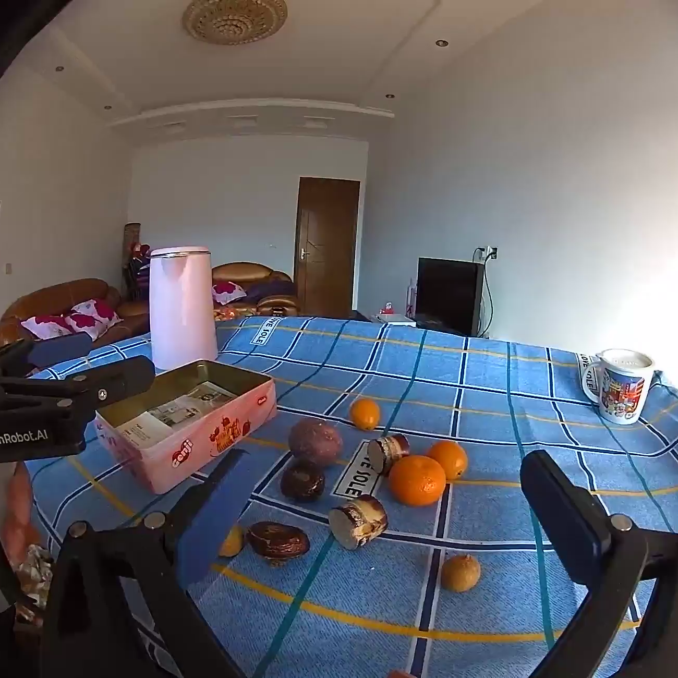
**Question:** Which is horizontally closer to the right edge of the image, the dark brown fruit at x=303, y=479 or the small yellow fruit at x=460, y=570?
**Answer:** The small yellow fruit.

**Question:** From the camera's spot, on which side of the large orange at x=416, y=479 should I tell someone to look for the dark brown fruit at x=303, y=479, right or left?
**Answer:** Left.

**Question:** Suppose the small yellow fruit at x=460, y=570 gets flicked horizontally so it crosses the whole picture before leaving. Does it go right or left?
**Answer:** Left.

